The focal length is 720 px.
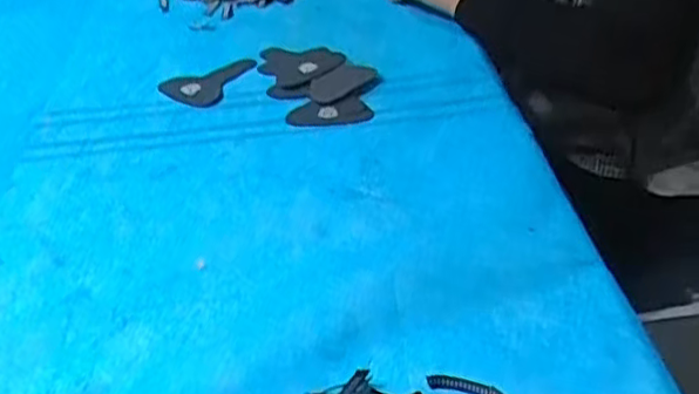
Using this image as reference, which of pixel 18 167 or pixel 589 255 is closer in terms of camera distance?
pixel 589 255

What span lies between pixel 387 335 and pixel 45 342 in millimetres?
207

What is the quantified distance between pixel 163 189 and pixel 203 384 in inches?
8.41

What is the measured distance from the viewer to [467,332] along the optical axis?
426mm

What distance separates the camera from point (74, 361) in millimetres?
425

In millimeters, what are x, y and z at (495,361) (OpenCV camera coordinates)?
(82, 92, 406)

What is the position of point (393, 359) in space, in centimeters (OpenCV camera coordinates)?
(2.5, 9.3, 41.4)

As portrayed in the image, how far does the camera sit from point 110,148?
614 millimetres

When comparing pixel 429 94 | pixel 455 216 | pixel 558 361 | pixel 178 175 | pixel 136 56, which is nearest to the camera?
pixel 558 361

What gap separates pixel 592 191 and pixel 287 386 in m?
0.555

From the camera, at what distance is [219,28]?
79.8 centimetres

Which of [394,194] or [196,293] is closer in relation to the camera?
[196,293]

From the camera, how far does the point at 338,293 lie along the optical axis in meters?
0.440

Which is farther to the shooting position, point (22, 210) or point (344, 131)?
point (344, 131)

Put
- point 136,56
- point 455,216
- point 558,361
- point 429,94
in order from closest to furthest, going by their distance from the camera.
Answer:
1. point 558,361
2. point 455,216
3. point 429,94
4. point 136,56

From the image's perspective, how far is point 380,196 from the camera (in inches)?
20.89

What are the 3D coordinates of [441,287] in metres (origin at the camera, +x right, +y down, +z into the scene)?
(0.056, 0.056, 0.444)

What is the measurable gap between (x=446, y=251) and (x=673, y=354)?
0.622 metres

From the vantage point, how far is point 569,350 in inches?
16.21

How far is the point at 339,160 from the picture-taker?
0.578 metres

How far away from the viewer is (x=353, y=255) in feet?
1.544

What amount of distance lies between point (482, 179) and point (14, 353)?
0.329m

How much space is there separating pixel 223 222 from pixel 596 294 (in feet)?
0.841
